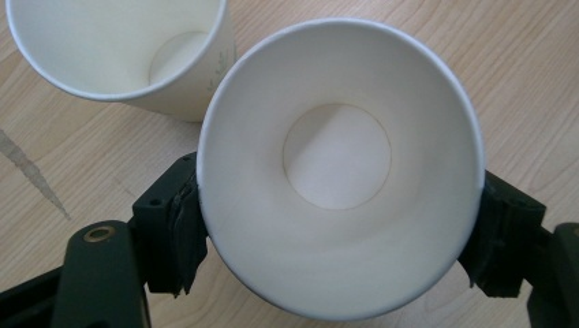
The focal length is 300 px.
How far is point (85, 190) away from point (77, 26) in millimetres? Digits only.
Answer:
95
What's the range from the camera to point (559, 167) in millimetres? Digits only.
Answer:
166
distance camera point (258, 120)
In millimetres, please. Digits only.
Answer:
101
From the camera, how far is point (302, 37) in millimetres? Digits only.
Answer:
82
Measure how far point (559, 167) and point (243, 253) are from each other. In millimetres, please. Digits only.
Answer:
186
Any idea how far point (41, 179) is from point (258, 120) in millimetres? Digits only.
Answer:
154
